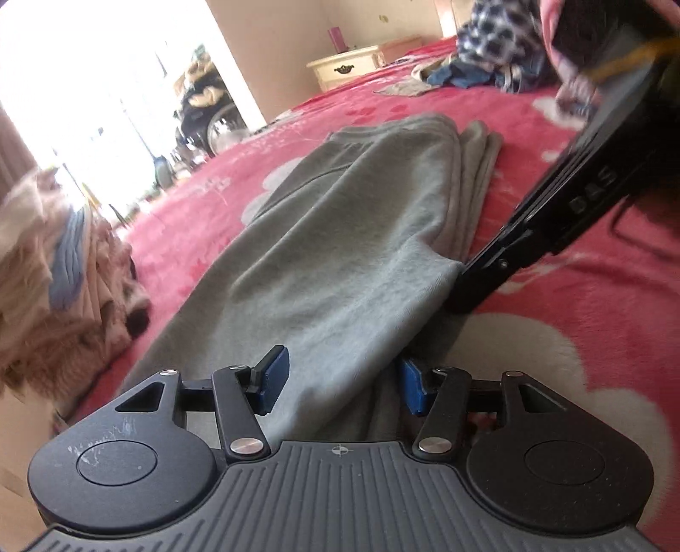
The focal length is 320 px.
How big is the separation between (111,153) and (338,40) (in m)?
2.351

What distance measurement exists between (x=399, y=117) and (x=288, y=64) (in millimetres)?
1463

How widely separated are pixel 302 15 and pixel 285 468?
2197 millimetres

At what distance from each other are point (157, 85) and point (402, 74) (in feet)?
9.069

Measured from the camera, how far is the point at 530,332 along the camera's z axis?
0.180 metres

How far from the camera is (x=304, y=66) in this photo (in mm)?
1605

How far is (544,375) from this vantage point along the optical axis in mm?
158

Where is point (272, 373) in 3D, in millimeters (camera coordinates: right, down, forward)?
(-26, 35, 116)

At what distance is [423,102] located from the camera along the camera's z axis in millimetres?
562

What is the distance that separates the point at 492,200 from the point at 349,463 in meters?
0.283

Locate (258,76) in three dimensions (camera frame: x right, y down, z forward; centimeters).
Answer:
(-47.5, -116.0, 150.8)

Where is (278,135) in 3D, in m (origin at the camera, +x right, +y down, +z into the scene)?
(-0.149, -0.342, 0.691)

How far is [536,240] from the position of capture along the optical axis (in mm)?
102

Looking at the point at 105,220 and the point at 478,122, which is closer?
the point at 478,122

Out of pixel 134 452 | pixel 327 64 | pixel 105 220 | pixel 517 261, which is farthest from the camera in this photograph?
pixel 327 64

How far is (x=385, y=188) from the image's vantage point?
0.295 metres

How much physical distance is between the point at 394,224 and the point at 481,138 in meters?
0.170

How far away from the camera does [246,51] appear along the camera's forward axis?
140.1cm

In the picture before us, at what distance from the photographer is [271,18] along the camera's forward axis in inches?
53.99

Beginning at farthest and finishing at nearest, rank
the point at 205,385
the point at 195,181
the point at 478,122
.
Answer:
the point at 195,181, the point at 478,122, the point at 205,385

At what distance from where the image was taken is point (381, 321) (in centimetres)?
15.7

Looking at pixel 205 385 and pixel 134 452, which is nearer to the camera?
pixel 134 452
